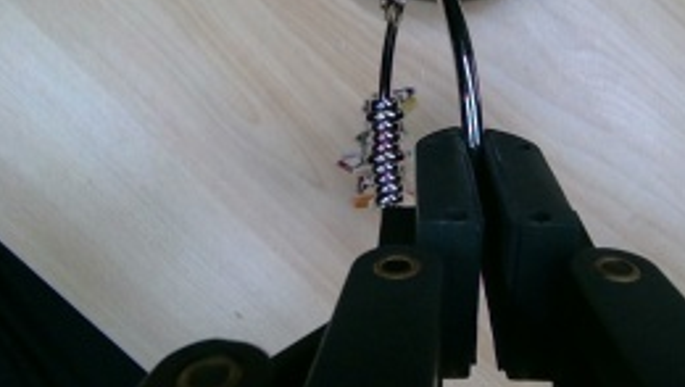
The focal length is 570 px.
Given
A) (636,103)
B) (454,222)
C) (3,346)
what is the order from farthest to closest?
(3,346) → (636,103) → (454,222)

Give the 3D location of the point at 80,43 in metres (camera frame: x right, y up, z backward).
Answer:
(-0.134, 0.078, -0.313)

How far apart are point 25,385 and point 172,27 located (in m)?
0.205

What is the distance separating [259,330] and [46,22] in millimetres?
195

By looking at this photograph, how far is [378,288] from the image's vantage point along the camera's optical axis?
0.232ft

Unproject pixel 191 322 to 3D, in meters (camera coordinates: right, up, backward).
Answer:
(-0.078, -0.068, -0.324)

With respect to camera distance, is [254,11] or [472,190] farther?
[254,11]

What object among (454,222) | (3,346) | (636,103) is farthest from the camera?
(3,346)

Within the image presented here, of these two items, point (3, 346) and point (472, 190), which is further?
point (3, 346)

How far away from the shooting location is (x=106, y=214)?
32.1 centimetres

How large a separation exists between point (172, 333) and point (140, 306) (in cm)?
2.2

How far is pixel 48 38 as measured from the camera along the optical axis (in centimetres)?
31.4

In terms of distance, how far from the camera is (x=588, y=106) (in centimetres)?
30.4

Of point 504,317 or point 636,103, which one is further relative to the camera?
point 636,103

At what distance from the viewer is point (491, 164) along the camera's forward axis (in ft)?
0.322

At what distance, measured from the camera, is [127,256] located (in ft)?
1.057

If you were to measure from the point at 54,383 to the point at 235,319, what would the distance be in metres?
0.102

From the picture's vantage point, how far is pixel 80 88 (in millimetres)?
316

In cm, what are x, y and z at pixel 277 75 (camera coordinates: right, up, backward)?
(-3.3, 6.4, -31.0)

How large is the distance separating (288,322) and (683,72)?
0.263 metres

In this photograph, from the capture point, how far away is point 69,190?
12.62 inches

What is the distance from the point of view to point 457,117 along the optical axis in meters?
0.308

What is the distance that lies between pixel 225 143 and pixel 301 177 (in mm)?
44
